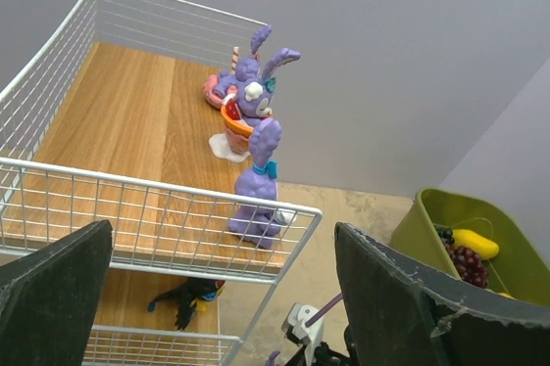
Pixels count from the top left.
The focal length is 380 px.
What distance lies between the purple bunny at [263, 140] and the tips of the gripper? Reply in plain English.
Distance from the fingertips to the purple bunny at [263, 140]: 0.105m.
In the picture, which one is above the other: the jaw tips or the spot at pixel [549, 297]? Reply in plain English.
The jaw tips appear above the spot at pixel [549, 297] in the picture.
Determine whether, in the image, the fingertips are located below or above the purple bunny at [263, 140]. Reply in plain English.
The fingertips appear below the purple bunny at [263, 140] in the image.
